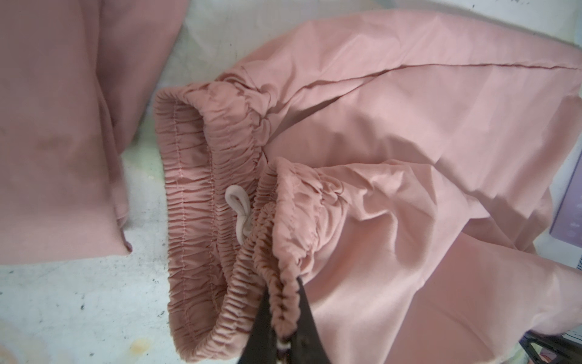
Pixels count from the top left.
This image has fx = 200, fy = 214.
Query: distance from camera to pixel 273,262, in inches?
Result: I'd estimate 3.3in.
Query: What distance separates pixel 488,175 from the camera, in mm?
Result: I'd estimate 226mm.
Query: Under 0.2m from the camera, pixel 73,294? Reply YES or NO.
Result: YES
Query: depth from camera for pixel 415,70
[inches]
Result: Somewhere near 6.4in.
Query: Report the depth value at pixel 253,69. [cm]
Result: It's about 11.0cm away.
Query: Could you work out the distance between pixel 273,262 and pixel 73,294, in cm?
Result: Looks like 14.0cm.
